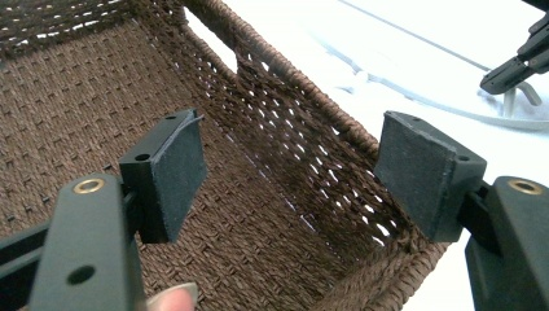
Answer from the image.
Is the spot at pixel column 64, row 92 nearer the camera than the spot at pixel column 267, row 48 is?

no

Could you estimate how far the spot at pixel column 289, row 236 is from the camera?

22.0 centimetres

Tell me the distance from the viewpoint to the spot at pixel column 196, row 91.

27.7 centimetres

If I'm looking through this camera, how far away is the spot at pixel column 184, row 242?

20.9 centimetres

